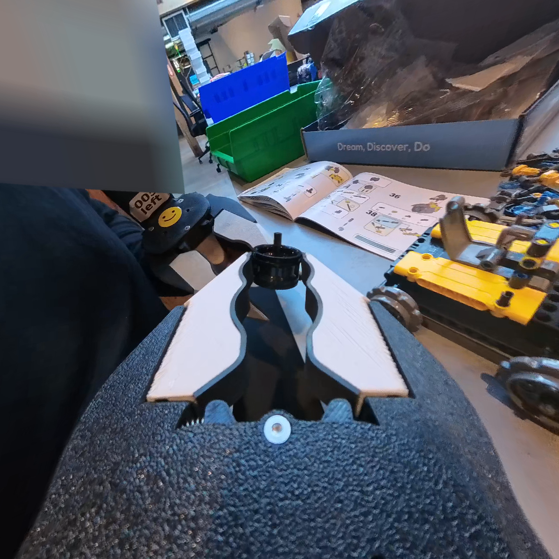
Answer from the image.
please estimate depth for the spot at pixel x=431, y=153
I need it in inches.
It's 12.1 inches away.

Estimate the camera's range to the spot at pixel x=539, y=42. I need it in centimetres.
Estimated at 26.6 centimetres.

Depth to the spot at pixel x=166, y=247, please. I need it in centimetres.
20.8 centimetres, roughly.

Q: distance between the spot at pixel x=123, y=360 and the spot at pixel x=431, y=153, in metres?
I get 0.422 metres.

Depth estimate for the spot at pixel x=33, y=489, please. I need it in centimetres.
The depth is 13.3 centimetres.

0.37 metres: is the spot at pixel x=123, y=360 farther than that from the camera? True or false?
false

